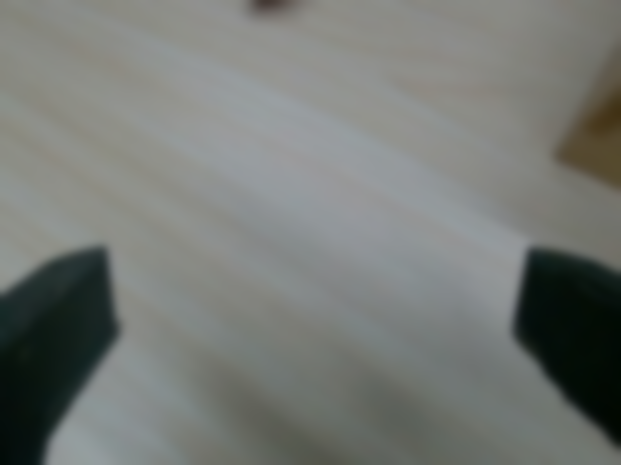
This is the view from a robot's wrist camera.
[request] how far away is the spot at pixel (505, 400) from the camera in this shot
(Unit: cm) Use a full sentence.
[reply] The picture puts the spot at pixel (505, 400) at a depth of 13.0 centimetres.
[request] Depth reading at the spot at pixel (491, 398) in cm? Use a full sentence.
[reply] The distance from the camera to the spot at pixel (491, 398) comes out to 13.0 centimetres.
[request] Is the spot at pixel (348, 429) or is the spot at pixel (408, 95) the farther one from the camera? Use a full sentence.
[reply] Of the pair the spot at pixel (348, 429) and the spot at pixel (408, 95), the one farther out is the spot at pixel (408, 95).
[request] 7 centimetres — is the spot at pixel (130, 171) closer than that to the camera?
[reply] no
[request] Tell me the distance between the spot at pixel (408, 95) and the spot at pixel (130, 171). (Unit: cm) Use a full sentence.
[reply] distance from the spot at pixel (408, 95) to the spot at pixel (130, 171) is roughly 11.8 centimetres
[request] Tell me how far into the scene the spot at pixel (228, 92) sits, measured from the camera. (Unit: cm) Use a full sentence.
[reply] From the lens, the spot at pixel (228, 92) is about 18.0 centimetres away.
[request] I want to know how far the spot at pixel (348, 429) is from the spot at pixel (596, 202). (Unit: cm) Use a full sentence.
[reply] The vector from the spot at pixel (348, 429) to the spot at pixel (596, 202) has a length of 12.1 centimetres.
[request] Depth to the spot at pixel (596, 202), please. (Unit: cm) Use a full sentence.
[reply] In this image, the depth of the spot at pixel (596, 202) is roughly 16.1 centimetres.
